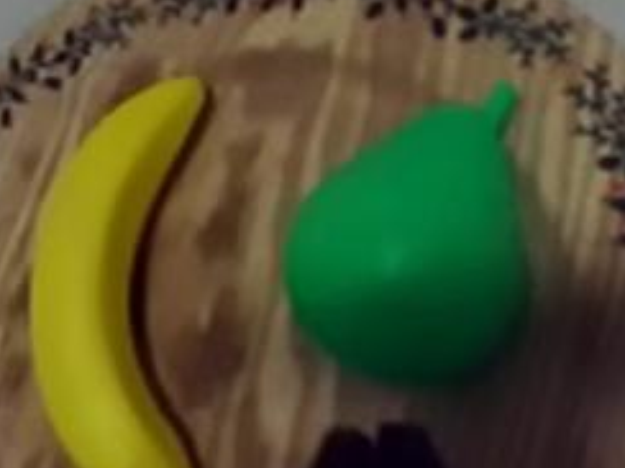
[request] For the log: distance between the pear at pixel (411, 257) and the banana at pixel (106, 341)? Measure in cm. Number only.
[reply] 10.0
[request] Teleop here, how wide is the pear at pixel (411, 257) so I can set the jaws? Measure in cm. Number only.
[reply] 6.6
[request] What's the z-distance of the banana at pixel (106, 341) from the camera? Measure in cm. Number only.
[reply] 28.9
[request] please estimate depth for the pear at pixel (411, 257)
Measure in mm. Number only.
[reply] 260
